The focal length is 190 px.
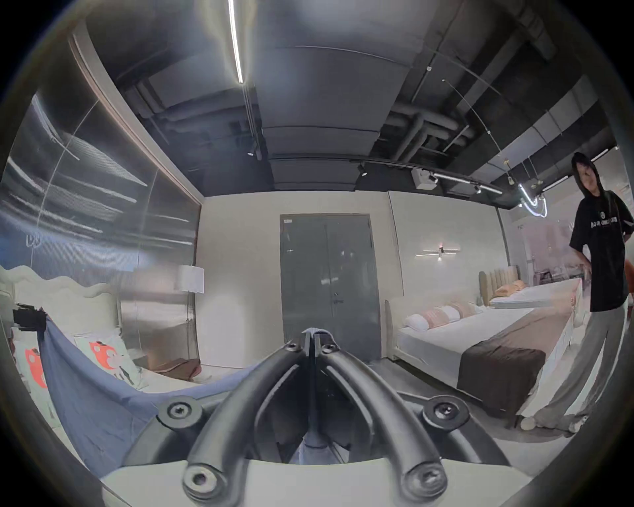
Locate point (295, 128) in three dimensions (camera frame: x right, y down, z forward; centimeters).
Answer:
(-23.3, -134.5, 170.2)

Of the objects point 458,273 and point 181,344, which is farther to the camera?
point 458,273

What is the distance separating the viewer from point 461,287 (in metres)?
2.829

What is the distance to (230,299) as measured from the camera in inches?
98.13

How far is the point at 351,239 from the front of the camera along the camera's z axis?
2875mm

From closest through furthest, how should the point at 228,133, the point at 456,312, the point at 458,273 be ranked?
1. the point at 456,312
2. the point at 228,133
3. the point at 458,273

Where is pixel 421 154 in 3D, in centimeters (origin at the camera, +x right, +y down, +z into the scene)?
(222.8, -213.7, 325.5)

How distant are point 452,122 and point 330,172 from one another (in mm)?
2351

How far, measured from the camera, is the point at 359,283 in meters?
2.742

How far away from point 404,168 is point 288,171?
242.8cm

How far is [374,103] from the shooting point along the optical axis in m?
1.373

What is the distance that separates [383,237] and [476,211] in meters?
2.772

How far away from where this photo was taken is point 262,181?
2952 mm

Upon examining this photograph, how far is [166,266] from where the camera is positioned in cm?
182.8

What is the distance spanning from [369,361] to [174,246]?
3233 millimetres

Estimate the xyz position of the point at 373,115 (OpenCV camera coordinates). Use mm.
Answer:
(577, -1431, 1531)

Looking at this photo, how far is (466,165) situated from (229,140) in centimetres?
449.8

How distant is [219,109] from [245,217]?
1723 millimetres

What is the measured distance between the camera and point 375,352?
2.544 metres

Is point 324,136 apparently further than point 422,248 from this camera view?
No

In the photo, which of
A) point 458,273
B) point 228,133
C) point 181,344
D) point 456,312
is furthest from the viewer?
point 458,273

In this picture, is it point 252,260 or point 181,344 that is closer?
point 181,344

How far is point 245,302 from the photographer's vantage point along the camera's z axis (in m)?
2.510
